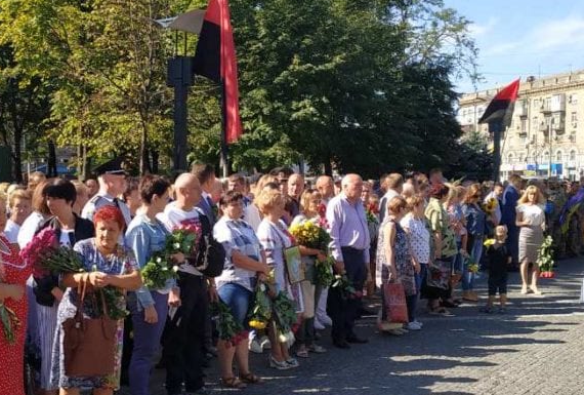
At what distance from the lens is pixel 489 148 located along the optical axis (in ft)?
195

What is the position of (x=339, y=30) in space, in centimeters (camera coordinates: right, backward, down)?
(135, -2420, -482)

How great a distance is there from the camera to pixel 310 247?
890 centimetres

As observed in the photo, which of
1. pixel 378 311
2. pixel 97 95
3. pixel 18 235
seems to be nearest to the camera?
pixel 18 235

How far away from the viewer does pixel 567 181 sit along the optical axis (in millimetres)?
24895

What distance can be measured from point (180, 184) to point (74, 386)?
2.11 metres

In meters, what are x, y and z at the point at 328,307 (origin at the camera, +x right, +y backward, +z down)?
(0.42, -9.87, 1.29)

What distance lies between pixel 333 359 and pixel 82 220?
12.0 feet

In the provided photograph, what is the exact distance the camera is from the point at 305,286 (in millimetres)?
9107

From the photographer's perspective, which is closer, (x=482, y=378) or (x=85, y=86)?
(x=482, y=378)

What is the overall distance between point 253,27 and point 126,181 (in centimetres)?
1522

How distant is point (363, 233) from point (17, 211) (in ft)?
14.3

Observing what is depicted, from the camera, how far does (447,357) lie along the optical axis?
362 inches

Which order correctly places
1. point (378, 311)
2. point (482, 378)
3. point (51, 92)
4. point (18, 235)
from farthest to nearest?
1. point (51, 92)
2. point (378, 311)
3. point (482, 378)
4. point (18, 235)

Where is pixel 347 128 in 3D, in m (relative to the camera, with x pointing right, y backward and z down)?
(1.70, -25.98, -2.13)

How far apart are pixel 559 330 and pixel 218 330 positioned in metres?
5.34

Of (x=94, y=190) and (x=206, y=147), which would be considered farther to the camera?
(x=206, y=147)

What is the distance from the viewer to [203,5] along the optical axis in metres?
24.7

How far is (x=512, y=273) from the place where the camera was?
17956 millimetres

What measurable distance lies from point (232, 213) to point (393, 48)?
74.9 ft

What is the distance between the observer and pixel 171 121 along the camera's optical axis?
22751mm

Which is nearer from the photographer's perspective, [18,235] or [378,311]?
[18,235]

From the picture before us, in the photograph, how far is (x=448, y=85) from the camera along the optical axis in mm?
37077
